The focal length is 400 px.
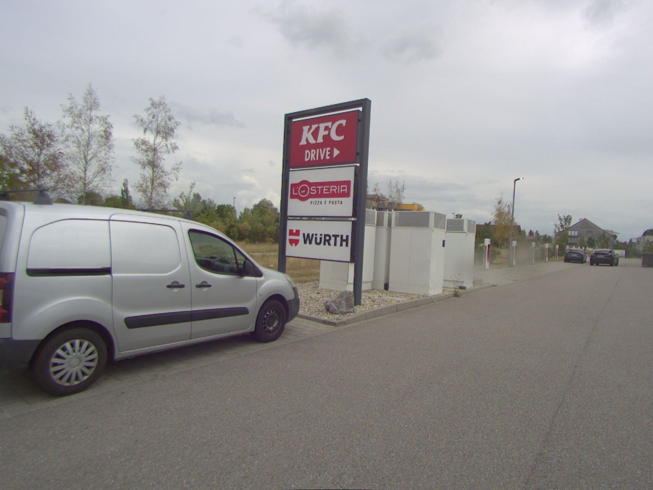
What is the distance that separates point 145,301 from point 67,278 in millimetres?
802

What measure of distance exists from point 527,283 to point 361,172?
9804mm

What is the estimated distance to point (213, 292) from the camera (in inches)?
206

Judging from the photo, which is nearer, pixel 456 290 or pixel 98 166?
pixel 456 290

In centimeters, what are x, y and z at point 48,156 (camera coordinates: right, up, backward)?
(-1331, 409, -1952)

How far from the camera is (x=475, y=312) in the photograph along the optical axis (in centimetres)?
855

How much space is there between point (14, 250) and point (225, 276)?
7.52 ft

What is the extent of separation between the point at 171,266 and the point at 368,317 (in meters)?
4.24

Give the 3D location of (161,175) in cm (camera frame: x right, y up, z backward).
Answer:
(-1017, 410, -2495)

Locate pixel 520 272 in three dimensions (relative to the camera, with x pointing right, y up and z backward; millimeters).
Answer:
(10409, -1432, -21409)

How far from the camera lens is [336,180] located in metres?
8.97

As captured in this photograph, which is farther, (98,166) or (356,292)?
(98,166)

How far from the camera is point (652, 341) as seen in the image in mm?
6096

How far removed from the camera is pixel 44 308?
3.65 metres

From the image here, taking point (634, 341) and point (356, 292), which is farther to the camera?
point (356, 292)

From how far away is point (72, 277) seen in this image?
3867 mm

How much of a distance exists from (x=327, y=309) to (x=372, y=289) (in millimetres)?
2963

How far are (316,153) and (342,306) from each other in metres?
3.54

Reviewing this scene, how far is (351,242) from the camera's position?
8782 millimetres

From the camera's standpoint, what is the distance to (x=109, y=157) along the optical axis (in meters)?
25.4

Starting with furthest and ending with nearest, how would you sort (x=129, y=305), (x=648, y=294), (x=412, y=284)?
1. (x=648, y=294)
2. (x=412, y=284)
3. (x=129, y=305)

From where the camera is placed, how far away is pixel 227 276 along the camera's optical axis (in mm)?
5369

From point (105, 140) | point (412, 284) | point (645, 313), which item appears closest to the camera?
point (645, 313)
